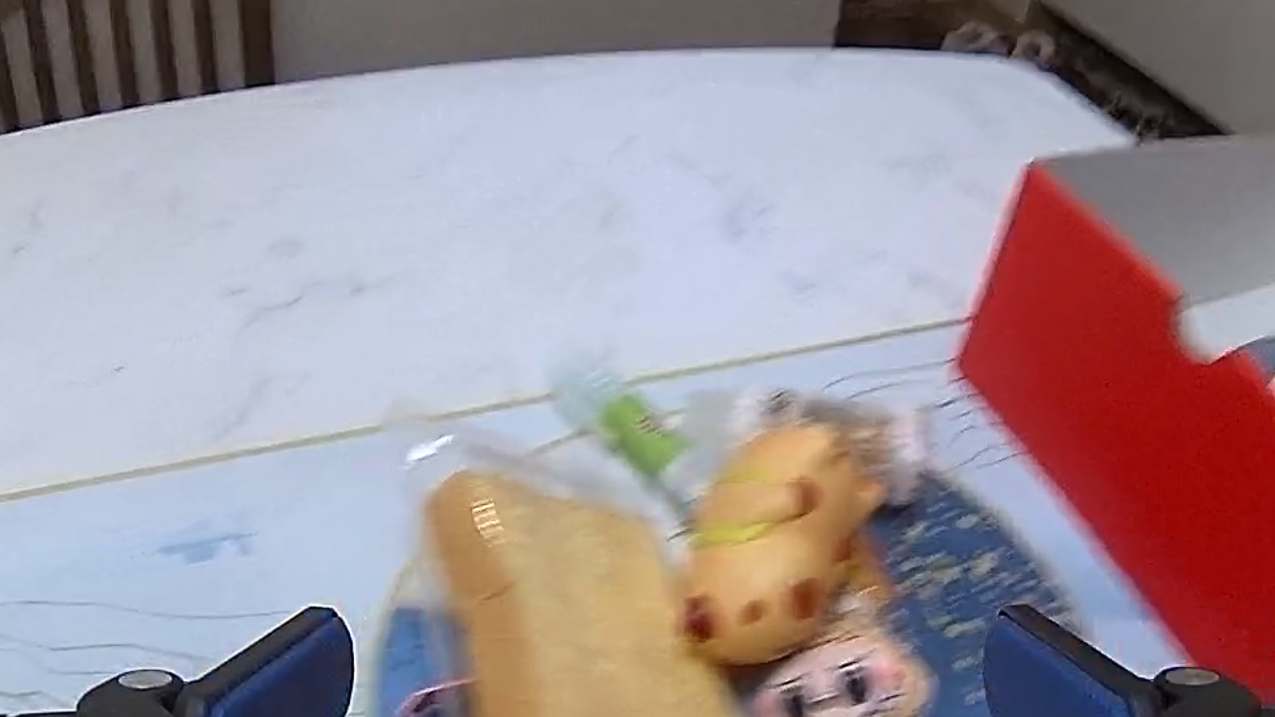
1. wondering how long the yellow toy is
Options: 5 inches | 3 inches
3 inches
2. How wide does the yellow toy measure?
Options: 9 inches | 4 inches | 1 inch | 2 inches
2 inches
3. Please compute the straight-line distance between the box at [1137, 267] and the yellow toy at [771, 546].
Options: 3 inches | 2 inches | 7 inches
7 inches
